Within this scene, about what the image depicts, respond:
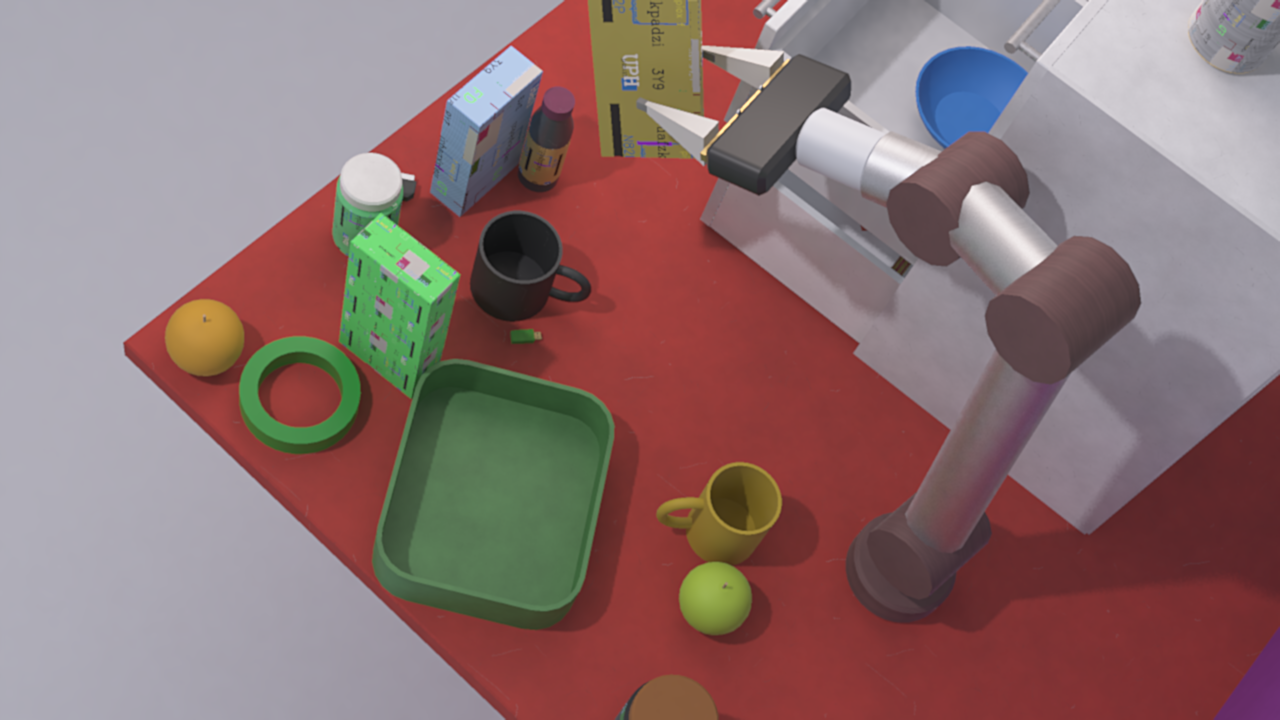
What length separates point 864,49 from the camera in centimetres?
172.0

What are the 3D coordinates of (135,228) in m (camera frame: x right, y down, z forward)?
(-0.713, -0.186, 2.509)

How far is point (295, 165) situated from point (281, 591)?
2.152 ft

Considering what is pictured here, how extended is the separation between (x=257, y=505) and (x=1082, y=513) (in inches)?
45.10

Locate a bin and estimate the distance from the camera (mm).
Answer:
(494,495), 1612 mm

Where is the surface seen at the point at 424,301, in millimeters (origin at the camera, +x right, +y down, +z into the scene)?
(-180, -49, 1482)

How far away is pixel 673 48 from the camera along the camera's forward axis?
1.452m

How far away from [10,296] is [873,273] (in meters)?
1.318

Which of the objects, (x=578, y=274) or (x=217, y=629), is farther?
(x=217, y=629)

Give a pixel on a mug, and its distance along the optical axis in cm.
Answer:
(523, 260), 172.7 cm

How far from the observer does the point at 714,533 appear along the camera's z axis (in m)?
1.578

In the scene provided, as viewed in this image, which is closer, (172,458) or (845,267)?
(845,267)

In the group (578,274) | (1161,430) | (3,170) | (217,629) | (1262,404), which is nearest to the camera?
(1161,430)

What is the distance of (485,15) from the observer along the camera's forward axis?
279.7 cm

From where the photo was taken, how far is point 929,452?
1.728m

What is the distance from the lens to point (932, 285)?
160.7 cm

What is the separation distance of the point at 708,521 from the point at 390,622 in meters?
0.873

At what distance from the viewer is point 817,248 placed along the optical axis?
169.7cm

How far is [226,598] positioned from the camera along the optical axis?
2300mm
